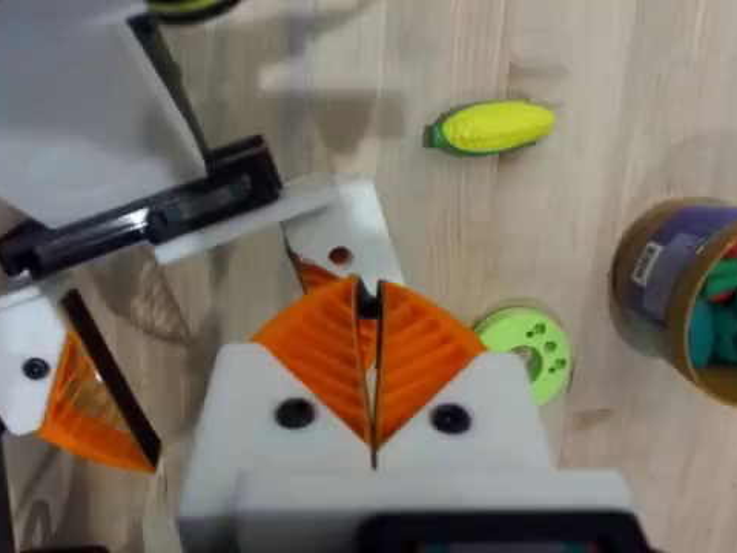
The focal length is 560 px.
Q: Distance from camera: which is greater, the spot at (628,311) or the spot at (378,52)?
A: spot at (628,311)
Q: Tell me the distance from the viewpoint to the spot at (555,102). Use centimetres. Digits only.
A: 41
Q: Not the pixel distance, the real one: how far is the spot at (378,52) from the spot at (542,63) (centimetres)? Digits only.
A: 12
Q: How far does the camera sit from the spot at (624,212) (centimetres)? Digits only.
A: 45
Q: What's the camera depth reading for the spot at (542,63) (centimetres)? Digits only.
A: 40
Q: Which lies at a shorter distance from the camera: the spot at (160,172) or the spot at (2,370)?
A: spot at (160,172)
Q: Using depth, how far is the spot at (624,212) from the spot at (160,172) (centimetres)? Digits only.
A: 38
